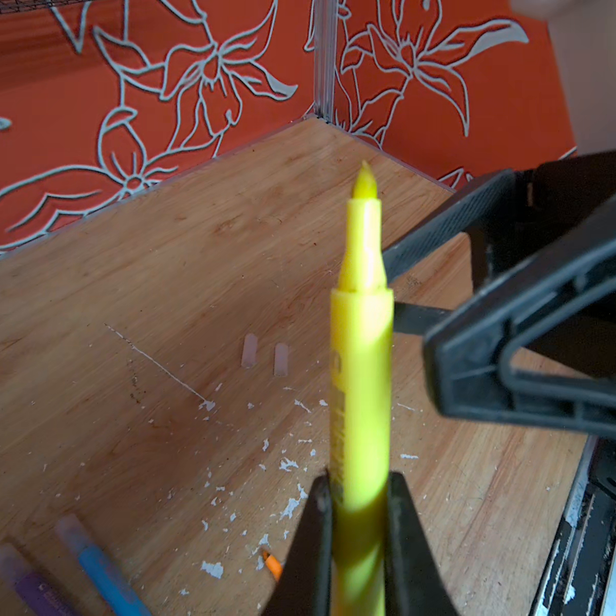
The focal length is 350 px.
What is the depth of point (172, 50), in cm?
53.8
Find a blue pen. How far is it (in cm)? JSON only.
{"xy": [102, 572], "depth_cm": 27.9}
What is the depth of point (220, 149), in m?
0.692
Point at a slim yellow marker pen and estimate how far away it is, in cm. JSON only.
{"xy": [362, 304], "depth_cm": 7.5}
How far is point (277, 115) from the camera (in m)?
0.763
